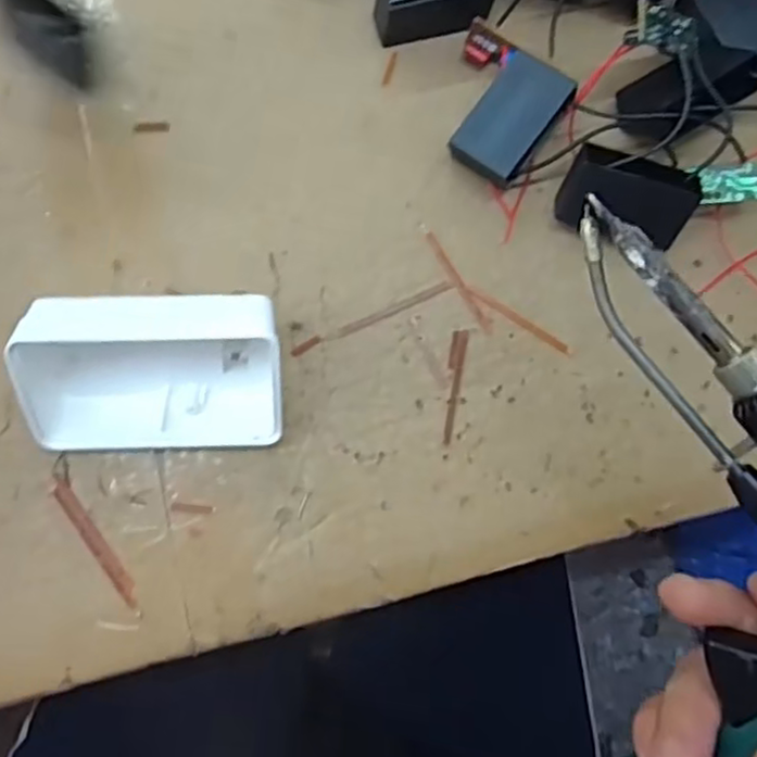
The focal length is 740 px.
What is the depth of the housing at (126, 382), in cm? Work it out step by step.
Opposite edges: (6, 372), (281, 368)
True size: about 10.0 cm
Size in pixels = sqrt((281 - 6)^2 + (372 - 368)^2) = 275 px
Distance = focal length * true size / size in pixels = 740 * 10.0 / 275 = 26.9 cm
